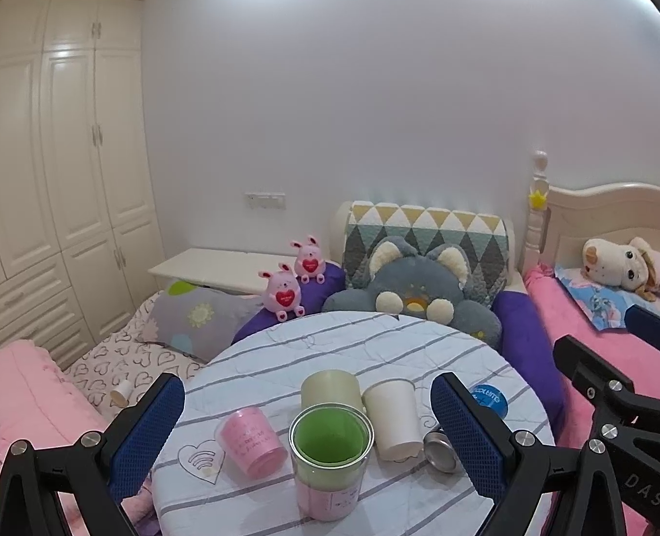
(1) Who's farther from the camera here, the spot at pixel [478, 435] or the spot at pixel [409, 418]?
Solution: the spot at pixel [409, 418]
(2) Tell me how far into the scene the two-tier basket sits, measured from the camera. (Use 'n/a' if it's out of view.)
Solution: n/a
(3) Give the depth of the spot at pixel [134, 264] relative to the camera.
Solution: 1.709 m
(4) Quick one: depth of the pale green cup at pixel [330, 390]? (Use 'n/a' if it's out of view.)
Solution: 0.324 m
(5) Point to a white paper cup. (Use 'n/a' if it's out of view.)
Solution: [393, 425]
